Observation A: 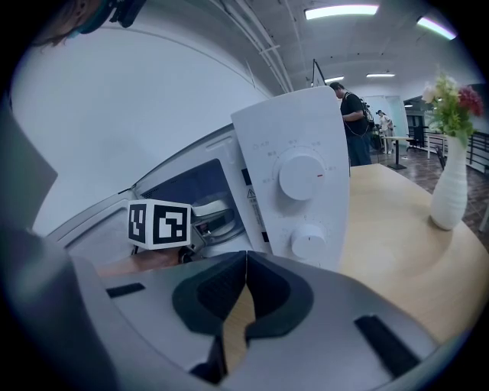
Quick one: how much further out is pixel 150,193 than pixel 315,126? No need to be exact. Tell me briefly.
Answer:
I'd say 204 mm.
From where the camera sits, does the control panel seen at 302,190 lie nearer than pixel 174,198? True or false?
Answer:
True
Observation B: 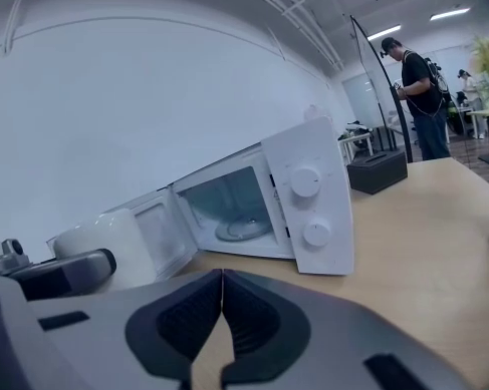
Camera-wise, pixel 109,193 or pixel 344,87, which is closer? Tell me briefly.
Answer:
It's pixel 109,193.
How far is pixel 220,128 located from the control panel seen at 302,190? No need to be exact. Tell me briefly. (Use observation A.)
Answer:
Best guess: 119 mm.
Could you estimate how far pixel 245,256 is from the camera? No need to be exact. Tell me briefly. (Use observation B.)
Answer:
Pixel 245,256 sits about 398 mm away.
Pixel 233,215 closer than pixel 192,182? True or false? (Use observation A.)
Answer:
True
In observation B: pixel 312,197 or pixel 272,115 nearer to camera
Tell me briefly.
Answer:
Pixel 312,197 sits closer.
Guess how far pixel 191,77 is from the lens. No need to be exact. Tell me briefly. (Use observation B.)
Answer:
732 mm from the camera.
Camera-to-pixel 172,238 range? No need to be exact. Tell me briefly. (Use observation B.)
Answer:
415 mm from the camera.
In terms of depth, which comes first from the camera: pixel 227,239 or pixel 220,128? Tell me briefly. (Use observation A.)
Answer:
Pixel 220,128 is nearer.
